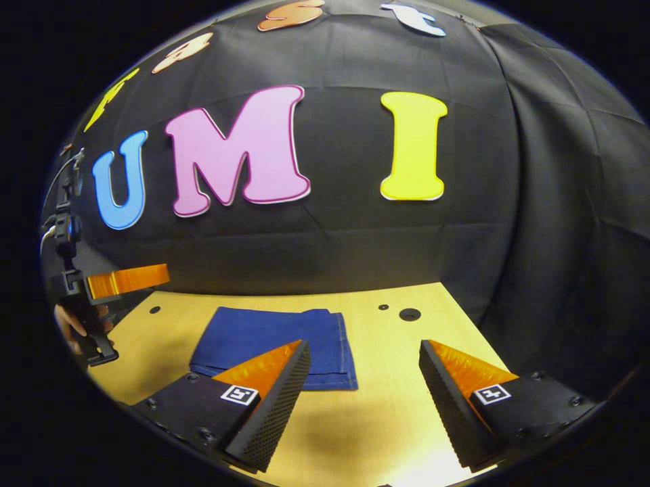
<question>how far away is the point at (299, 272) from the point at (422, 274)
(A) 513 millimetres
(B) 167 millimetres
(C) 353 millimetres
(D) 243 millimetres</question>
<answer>C</answer>
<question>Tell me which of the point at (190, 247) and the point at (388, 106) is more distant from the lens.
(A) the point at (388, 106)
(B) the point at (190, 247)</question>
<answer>B</answer>
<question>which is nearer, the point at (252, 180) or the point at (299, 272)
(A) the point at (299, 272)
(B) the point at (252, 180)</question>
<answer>B</answer>
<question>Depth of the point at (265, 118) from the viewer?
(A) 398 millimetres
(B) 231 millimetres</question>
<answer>A</answer>
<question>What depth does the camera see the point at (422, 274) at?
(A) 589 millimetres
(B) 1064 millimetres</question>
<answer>A</answer>
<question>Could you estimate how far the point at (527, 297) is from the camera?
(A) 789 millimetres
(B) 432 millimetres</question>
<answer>B</answer>
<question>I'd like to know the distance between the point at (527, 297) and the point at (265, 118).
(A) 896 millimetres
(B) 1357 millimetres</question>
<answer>A</answer>
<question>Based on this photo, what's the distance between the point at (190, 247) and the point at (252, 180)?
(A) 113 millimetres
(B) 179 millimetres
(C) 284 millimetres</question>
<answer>C</answer>
